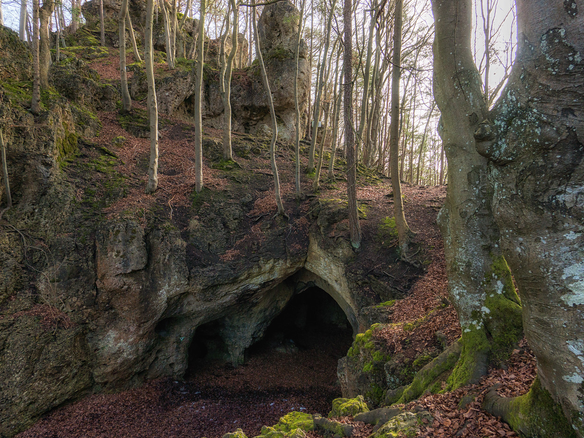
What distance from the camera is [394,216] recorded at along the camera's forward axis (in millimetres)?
9874

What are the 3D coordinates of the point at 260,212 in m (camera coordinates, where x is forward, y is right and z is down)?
(11.44, -1.11, -0.23)

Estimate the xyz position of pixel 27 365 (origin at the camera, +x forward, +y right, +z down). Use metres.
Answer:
(7.75, -6.19, 3.45)

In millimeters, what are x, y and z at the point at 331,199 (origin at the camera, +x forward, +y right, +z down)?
(11470, 1469, -715)

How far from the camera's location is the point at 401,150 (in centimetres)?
2274

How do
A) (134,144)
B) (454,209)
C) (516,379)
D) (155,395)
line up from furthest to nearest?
(134,144), (155,395), (454,209), (516,379)

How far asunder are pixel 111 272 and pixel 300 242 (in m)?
5.64

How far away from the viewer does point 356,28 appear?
15672 millimetres

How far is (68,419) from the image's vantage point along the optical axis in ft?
26.2

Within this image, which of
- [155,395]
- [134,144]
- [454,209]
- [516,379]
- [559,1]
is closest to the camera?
[559,1]

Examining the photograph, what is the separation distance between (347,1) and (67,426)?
530 inches

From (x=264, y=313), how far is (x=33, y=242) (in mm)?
7256

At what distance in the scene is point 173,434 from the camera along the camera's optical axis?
7.79 meters

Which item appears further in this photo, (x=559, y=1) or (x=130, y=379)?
(x=130, y=379)

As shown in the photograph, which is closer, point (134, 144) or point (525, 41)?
point (525, 41)

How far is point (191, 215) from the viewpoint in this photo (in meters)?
10.7

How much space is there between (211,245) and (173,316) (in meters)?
2.45

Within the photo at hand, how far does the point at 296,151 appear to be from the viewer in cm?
1171

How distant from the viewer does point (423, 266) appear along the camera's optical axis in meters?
8.35

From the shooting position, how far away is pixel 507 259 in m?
2.22

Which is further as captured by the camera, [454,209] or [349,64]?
[349,64]

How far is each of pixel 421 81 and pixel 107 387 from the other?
56.3 ft

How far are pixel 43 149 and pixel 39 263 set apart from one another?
134 inches
